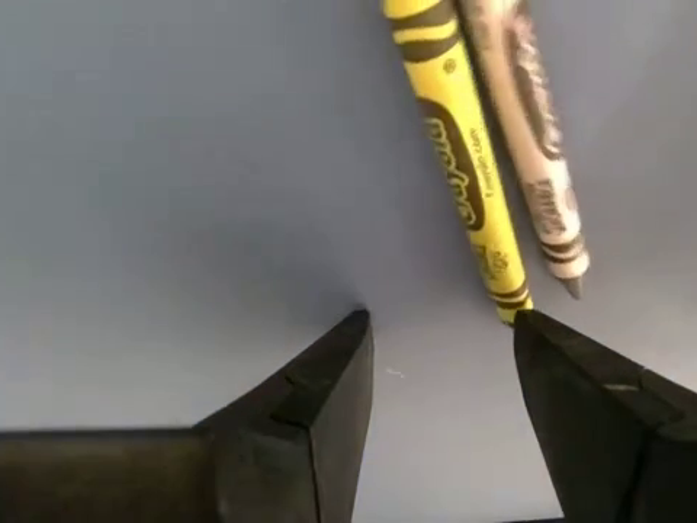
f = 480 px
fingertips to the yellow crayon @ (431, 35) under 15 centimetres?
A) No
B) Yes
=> B
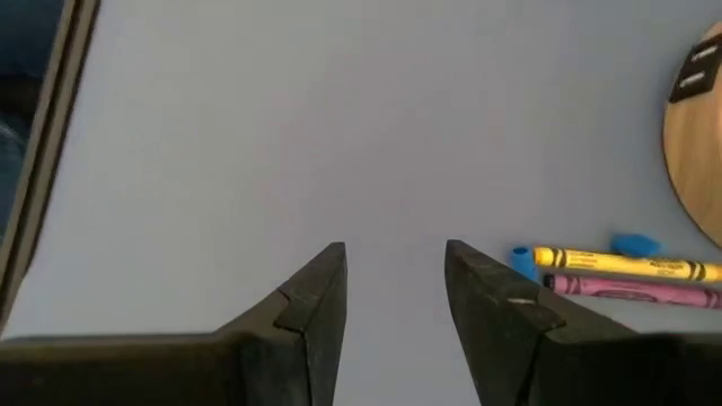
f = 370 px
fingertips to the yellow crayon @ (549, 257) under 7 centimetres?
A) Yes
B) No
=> B
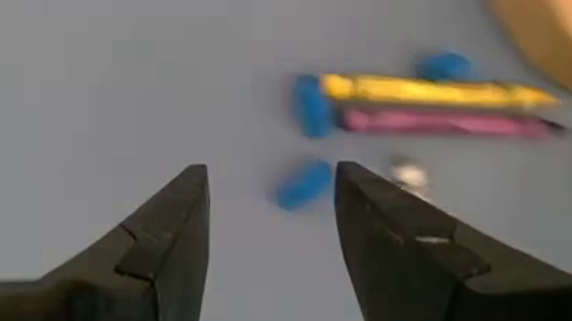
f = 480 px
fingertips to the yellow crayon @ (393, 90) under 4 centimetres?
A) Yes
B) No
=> B
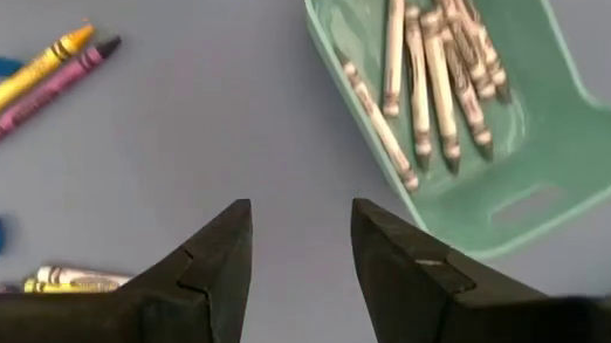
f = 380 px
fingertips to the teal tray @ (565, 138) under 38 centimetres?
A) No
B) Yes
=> B
